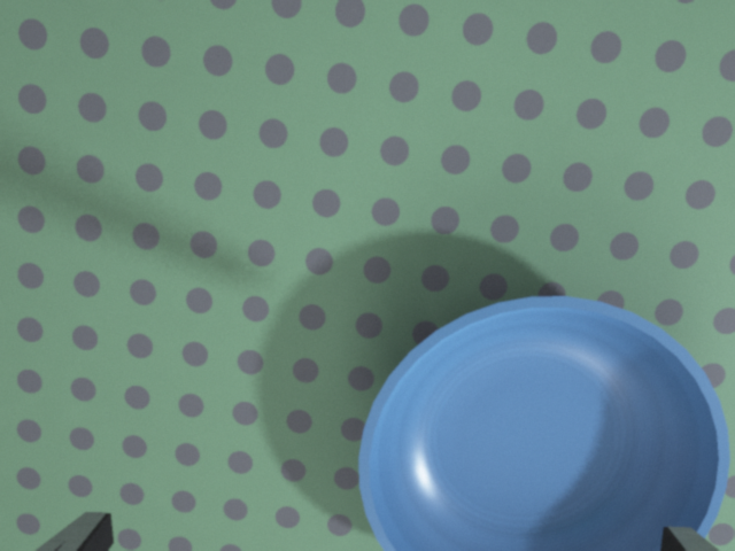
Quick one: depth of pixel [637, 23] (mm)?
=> The distance from the camera to pixel [637, 23] is 151 millimeters.
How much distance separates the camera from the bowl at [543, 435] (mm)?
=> The bowl at [543, 435] is at a depth of 174 millimeters.
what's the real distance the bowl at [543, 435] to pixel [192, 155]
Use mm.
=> The estimated distance from pixel [192, 155] to the bowl at [543, 435] is 137 millimeters.
